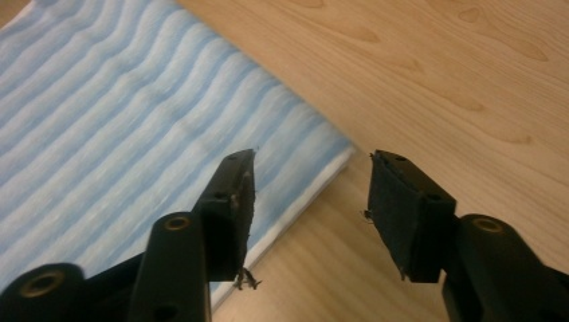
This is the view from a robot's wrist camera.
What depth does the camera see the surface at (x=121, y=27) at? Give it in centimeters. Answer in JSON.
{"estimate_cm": 22}
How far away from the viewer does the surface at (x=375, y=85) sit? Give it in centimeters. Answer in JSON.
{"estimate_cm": 20}
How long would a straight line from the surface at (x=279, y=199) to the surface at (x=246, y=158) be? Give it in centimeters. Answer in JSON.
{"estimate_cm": 8}
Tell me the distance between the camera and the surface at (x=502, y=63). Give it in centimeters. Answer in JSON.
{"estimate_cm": 20}
